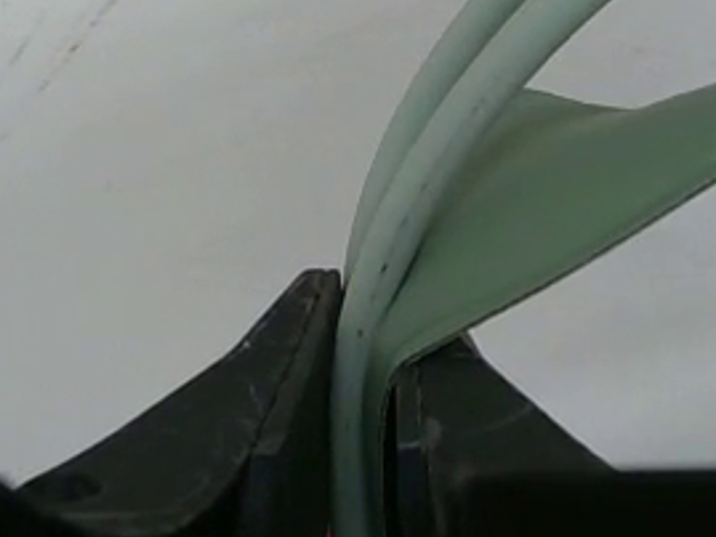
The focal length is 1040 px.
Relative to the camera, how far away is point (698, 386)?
0.448 meters

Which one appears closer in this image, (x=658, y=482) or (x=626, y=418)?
(x=658, y=482)

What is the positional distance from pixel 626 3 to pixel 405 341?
413 mm

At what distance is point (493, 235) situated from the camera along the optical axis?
11.7cm

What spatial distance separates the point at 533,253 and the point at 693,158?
0.81 inches

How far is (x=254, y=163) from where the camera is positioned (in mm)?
553

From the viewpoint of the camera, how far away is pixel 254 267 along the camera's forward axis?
543 mm

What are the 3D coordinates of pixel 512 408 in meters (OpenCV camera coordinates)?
(0.014, 0.013, 0.097)

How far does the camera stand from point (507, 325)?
48.5 centimetres

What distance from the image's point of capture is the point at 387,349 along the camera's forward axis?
0.377 ft

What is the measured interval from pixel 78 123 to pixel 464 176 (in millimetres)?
514

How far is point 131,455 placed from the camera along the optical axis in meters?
0.084

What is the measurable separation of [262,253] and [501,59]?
1.414 ft

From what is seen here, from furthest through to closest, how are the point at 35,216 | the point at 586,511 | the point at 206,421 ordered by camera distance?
the point at 35,216 > the point at 206,421 > the point at 586,511

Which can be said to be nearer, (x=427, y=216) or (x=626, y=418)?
(x=427, y=216)

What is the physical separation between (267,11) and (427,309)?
1.559 feet

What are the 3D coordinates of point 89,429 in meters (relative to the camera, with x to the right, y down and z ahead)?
(-0.141, 0.084, 0.569)

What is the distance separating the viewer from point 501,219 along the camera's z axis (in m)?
0.118

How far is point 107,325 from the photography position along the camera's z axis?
1.884ft

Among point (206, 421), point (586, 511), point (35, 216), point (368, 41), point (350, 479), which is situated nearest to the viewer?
point (586, 511)

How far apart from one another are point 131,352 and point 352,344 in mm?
466

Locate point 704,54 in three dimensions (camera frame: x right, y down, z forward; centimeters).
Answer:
(16.0, -9.9, 46.6)

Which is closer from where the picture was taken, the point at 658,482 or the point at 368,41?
the point at 658,482
